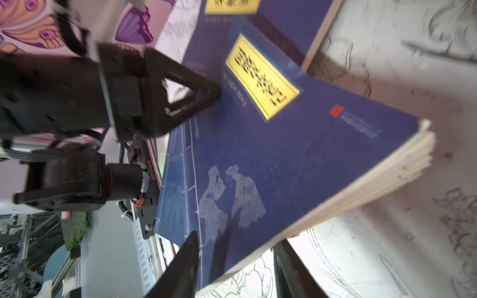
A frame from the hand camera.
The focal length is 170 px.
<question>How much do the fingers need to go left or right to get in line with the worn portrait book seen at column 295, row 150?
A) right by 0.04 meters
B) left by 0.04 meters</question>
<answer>A</answer>
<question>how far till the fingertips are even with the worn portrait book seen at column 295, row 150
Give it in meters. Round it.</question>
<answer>0.03 meters</answer>
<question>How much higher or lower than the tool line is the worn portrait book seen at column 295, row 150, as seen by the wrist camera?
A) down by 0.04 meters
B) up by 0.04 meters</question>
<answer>B</answer>
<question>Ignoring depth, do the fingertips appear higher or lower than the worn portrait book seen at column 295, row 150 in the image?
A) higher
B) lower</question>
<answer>B</answer>
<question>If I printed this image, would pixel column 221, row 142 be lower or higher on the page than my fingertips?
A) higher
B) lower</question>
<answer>A</answer>
